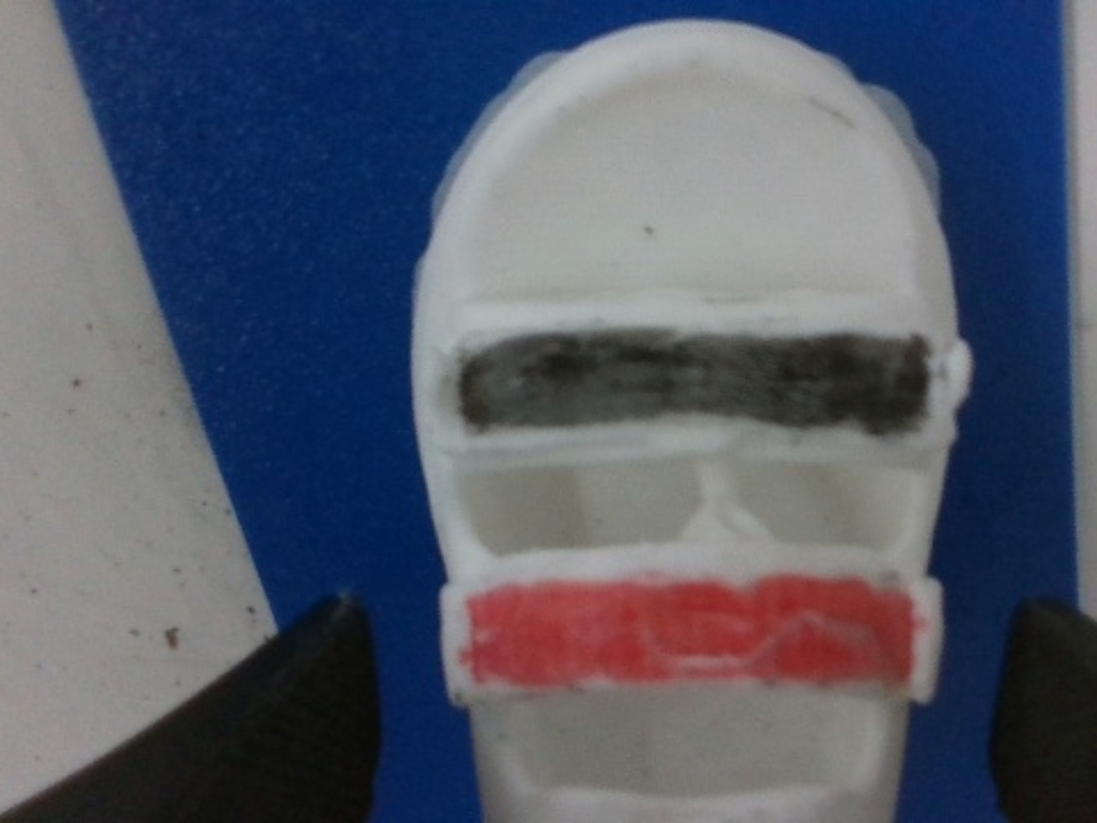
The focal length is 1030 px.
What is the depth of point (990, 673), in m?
0.13
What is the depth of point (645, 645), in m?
0.09
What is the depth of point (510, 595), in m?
0.10
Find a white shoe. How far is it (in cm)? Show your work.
Pixel: (695, 362)
Opposite edges: (417, 422), (954, 422)
Apparent size = 954 − 417 = 537 px
Real size ≈ 5.1 cm
Depth = focal length × real size ÷ apparent size = 1030 × 5.1 ÷ 537 = 9.8 cm
